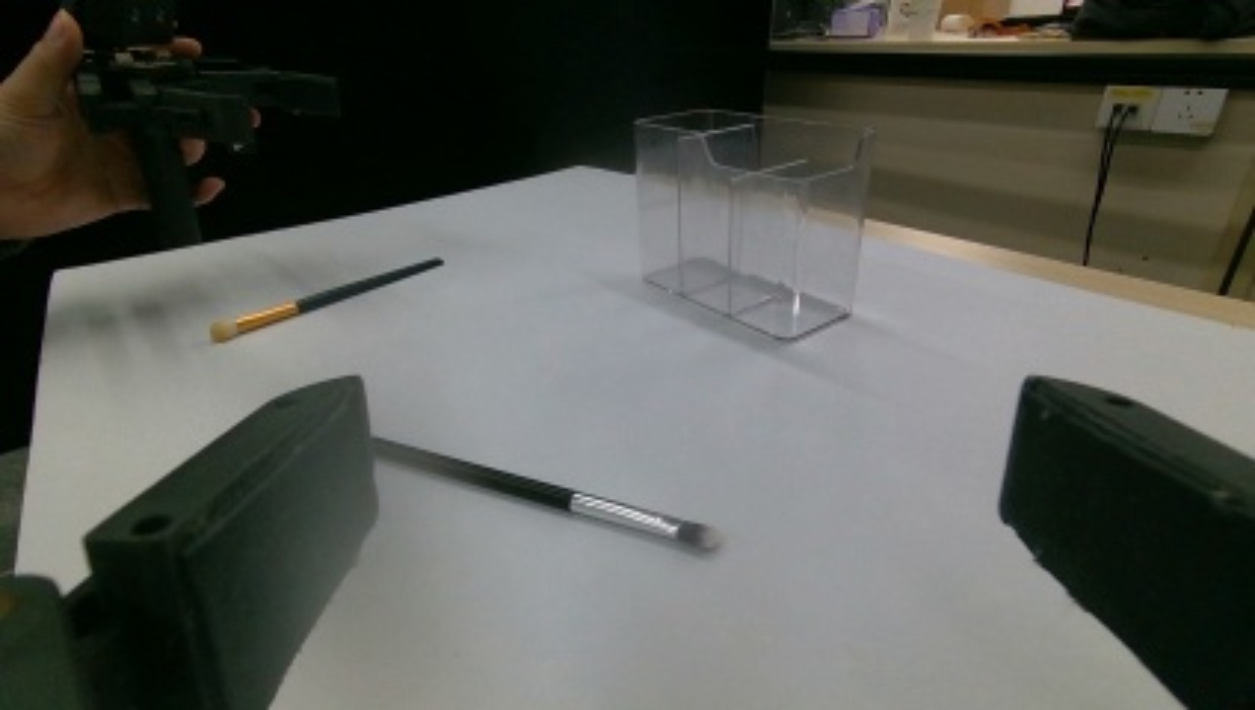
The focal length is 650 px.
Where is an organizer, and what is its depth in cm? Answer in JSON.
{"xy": [750, 181], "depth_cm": 31.4}
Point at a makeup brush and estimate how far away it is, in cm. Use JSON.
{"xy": [238, 326], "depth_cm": 37.1}
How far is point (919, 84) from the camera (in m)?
1.415
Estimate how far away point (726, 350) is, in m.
0.332
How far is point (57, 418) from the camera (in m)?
0.301
